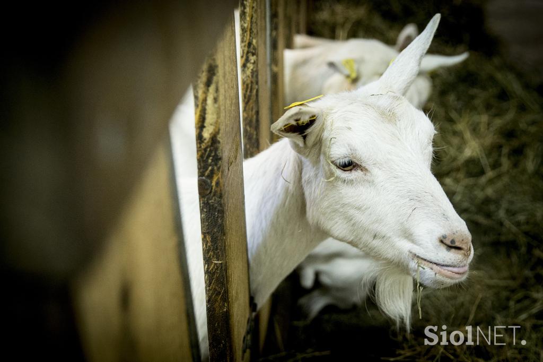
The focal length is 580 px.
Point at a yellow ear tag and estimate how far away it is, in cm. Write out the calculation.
Location: (302, 102)
Endpoints: (285, 108), (323, 94)
Apparent size = sqrt((323 - 285)^2 + (108 - 94)^2) = 40 px
Actual size: about 5.1 cm
Distance = focal length * actual size / apparent size = 580 * 5.1 / 40 = 74.0 cm
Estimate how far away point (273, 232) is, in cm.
82.7
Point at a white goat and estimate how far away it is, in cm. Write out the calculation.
Location: (348, 194)
Endpoints: (190, 270), (429, 153)
Apparent size = sqrt((429 - 190)^2 + (270 - 153)^2) = 266 px
Actual size: about 34.5 cm
Distance = focal length * actual size / apparent size = 580 * 34.5 / 266 = 75.2 cm
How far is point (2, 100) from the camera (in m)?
0.468
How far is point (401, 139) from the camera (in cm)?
73.3
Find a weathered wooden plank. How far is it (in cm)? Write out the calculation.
Location: (221, 201)
Endpoints: (227, 359), (232, 14)
Apparent size = sqrt((232 - 227)^2 + (359 - 14)^2) = 345 px
Actual size: about 38.5 cm
Distance = focal length * actual size / apparent size = 580 * 38.5 / 345 = 64.7 cm
